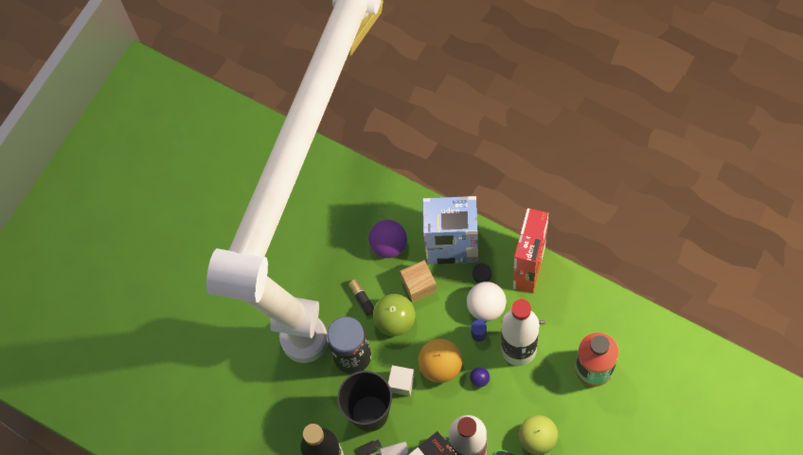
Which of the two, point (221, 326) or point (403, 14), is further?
point (403, 14)

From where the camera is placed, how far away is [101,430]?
2532 mm

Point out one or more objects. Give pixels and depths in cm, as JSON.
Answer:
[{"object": "cap", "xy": [481, 273], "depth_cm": 257.5}, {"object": "ball", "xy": [486, 301], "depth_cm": 250.5}]

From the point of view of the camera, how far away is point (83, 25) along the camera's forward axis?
2.595 meters

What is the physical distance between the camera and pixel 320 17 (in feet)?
11.639

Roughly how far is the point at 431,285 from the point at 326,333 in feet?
0.640

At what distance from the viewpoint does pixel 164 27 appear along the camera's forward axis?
356.2cm

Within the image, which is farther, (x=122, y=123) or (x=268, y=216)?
(x=122, y=123)

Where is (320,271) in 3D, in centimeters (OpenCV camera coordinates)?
(-14.1, 7.7, 261.0)

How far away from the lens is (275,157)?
81.50 inches

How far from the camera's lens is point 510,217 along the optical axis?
3.344m

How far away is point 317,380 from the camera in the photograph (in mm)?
2542

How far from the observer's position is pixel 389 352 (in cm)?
255.2

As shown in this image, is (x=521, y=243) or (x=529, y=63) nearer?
(x=521, y=243)

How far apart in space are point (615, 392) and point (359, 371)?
430 millimetres

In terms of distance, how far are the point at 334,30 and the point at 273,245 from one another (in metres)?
0.541

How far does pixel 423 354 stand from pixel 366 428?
0.155 meters

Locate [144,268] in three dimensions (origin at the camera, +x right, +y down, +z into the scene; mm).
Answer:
(-451, 72, 2630)
